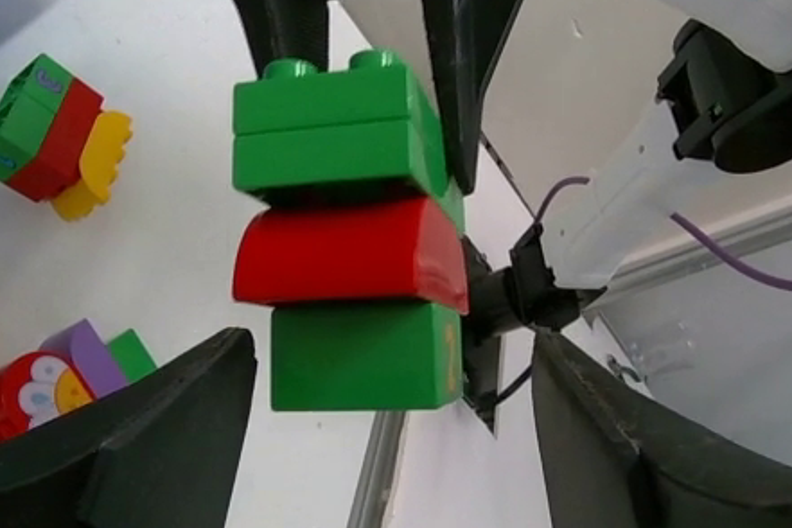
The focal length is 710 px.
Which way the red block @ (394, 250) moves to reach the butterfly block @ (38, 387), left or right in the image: left.
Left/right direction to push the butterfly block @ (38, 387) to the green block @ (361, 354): right.
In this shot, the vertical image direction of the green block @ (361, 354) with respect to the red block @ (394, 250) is down.
